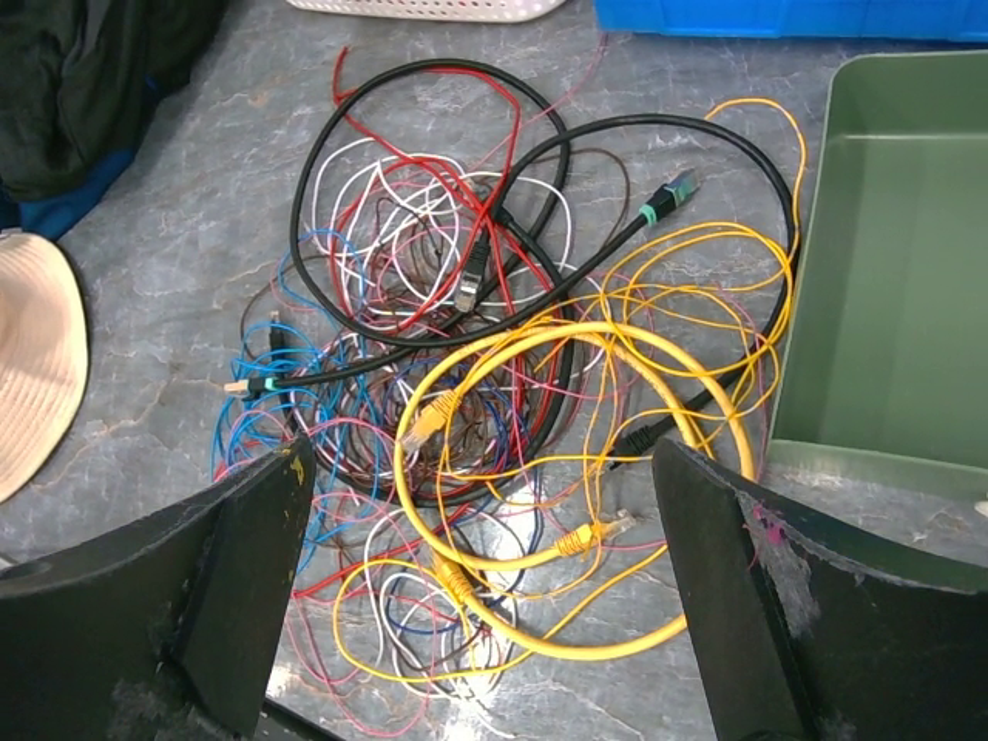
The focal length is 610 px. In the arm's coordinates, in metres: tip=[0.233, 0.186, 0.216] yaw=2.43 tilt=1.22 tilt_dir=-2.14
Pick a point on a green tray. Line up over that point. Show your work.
Green tray: at (883, 397)
Going straight down, the gripper lands at: (622, 520)
Offset right in the image ≈ 0.133 m
Offset up in the image ≈ 0.054 m
Image right, in the arm's axes = (cos(yaw), sin(yaw)) = (cos(2.43), sin(2.43)) = (-0.757, 0.653)
Image up, in the arm's axes = (-sin(yaw), cos(yaw)) = (-0.653, -0.757)
Move = offset right × image right + offset up × image up = 0.133 × (-0.757, 0.653) + 0.054 × (-0.653, -0.757) = (-0.136, 0.046) m
Target = tip + move = (0.233, 0.186) + (-0.136, 0.046) = (0.097, 0.232) m
Length of the move = √((-0.136)² + 0.046²) = 0.144 m
Lined up to begin with (within 0.02 m)? 0.144 ≥ 0.02, so no
